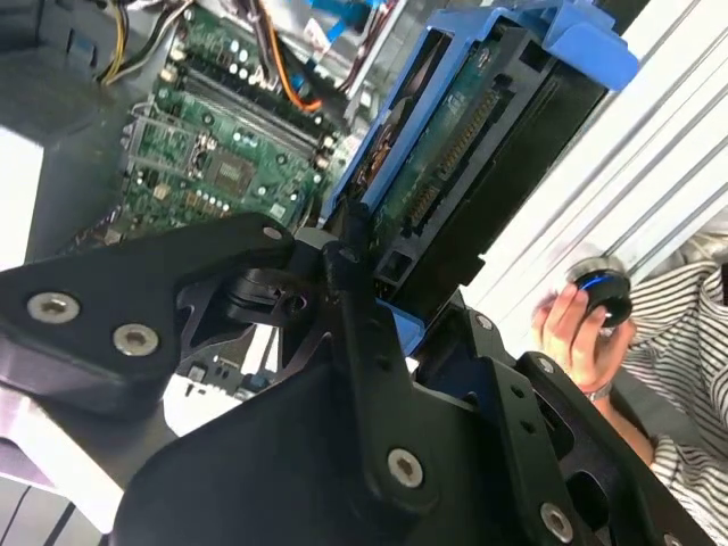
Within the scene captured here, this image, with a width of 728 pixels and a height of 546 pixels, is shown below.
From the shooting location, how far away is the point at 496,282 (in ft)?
1.703

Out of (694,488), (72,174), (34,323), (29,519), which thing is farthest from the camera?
(29,519)

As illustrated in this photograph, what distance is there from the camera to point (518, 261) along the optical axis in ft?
1.647

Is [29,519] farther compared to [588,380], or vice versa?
[29,519]

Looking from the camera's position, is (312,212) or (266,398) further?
(312,212)

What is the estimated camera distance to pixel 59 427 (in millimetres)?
62

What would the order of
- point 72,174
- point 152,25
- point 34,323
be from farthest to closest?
point 152,25 → point 72,174 → point 34,323

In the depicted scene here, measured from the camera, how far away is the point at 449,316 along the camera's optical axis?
0.127m

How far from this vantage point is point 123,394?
62 millimetres

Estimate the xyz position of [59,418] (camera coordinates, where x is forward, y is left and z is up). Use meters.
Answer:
(0.062, 0.042, -0.021)

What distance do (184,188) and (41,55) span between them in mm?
155

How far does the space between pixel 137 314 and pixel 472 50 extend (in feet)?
0.330

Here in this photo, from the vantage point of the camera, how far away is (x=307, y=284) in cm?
11.0

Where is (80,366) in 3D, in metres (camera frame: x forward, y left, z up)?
(0.060, 0.038, -0.013)

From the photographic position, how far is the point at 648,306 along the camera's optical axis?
0.680 metres

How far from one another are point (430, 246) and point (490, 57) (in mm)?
47

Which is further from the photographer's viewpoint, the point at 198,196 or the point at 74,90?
the point at 198,196

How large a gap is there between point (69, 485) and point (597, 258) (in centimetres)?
52.2

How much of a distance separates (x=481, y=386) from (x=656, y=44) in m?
0.421

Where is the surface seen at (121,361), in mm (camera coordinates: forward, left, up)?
(63, 34, -13)

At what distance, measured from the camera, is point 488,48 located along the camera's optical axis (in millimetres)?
108

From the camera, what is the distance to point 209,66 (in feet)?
1.251

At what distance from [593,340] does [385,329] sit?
0.439 m
